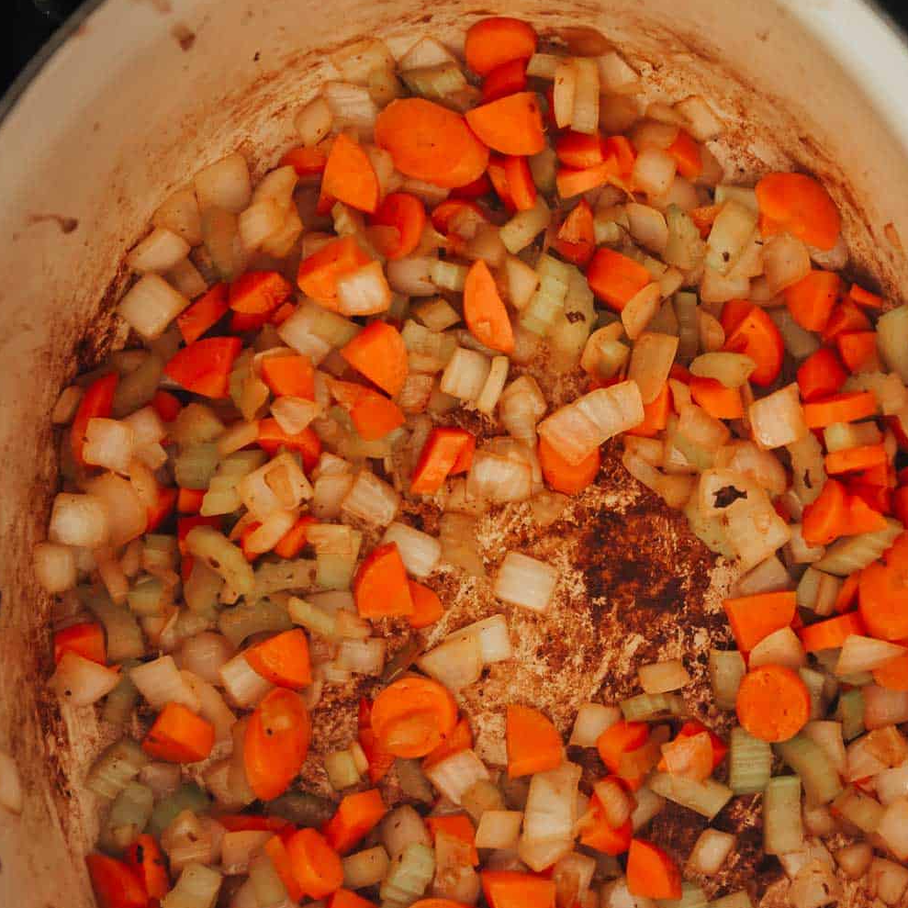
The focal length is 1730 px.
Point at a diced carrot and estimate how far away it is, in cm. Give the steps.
Pixel: (431, 142)
Endpoints: (379, 115), (482, 173)
Size in pixels = sqrt((482 - 379)**2 + (173 - 115)**2) = 118 px
True size ~ 2.5 cm
Distance from the camera = focal length * true size / size in pixels = 1730 * 2.5 / 118 = 36.7 cm
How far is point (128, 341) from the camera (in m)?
0.370
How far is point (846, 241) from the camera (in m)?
0.370
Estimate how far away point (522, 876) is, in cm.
37.2
